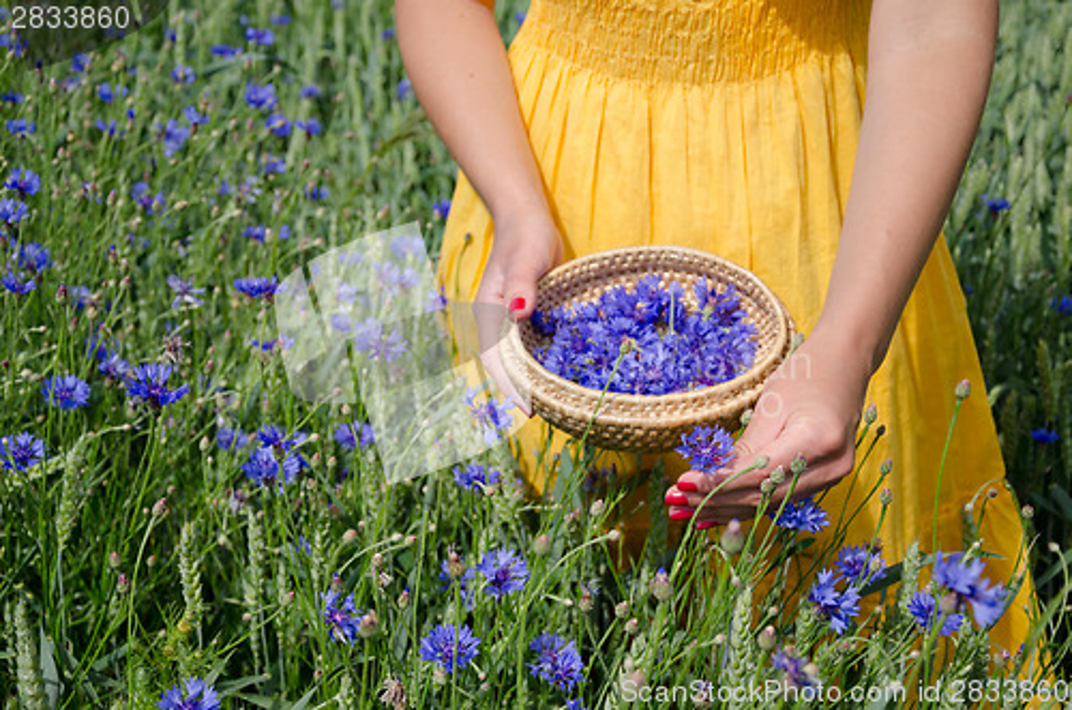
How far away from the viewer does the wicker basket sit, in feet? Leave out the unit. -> 4.2
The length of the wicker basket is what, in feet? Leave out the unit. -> 0.7
